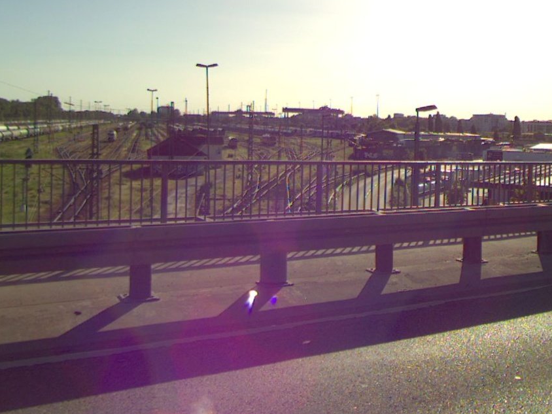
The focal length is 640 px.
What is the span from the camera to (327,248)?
795cm

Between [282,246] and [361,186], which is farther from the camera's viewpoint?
[361,186]

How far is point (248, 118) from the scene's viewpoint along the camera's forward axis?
2368 inches

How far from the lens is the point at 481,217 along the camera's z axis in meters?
7.40

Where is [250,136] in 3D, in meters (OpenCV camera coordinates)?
(-2.26, -6.37, 60.55)

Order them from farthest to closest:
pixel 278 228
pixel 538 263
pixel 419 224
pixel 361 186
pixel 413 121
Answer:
1. pixel 413 121
2. pixel 361 186
3. pixel 538 263
4. pixel 419 224
5. pixel 278 228

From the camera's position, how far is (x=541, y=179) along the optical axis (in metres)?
12.2

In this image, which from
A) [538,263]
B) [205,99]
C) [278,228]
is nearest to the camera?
[278,228]

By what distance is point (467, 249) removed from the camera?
298 inches

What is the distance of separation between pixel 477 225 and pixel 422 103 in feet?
55.9

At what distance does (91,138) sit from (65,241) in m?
37.2

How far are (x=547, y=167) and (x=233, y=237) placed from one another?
8.66 meters

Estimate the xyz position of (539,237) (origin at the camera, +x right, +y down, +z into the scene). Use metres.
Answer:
(3.45, 0.39, 8.23)

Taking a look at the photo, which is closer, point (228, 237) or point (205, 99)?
point (228, 237)

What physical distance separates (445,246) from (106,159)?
14.6 feet

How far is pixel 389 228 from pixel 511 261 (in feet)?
5.89

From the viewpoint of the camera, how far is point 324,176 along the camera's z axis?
978cm

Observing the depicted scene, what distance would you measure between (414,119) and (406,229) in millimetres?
17639

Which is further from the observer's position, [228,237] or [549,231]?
[549,231]

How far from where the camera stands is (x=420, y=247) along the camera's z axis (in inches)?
318

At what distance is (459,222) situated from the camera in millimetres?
7222

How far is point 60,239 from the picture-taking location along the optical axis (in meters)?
5.36

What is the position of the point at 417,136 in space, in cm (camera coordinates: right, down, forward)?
(534, -254, 2365)
